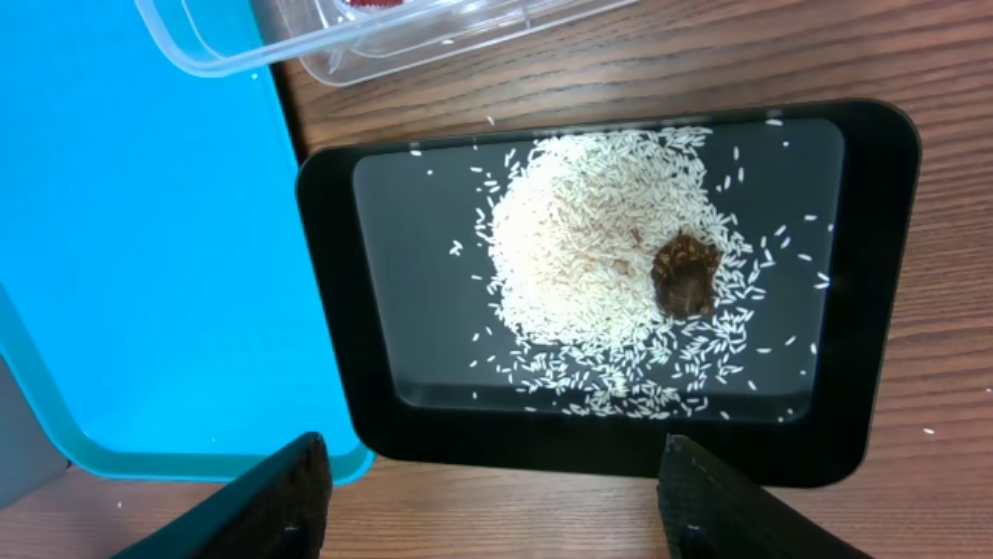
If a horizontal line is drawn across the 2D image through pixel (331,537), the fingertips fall above it.
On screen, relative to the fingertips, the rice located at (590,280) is higher.
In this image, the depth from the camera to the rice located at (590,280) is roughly 27 centimetres.
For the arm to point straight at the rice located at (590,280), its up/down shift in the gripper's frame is 4 centimetres down.
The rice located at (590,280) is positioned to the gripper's right.
